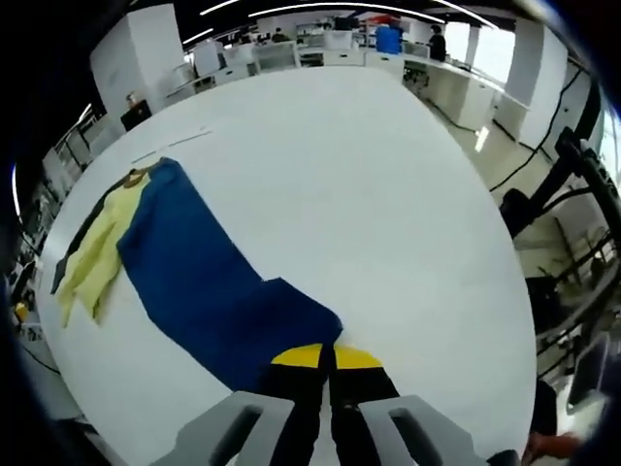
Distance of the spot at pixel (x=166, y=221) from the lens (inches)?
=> 7.3 inches
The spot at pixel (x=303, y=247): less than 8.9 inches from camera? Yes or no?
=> yes
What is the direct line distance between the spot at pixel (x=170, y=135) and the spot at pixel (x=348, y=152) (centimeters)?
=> 43.2 centimeters
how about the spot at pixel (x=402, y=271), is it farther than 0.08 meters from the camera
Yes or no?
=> yes
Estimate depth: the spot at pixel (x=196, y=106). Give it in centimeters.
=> 40.6 centimeters
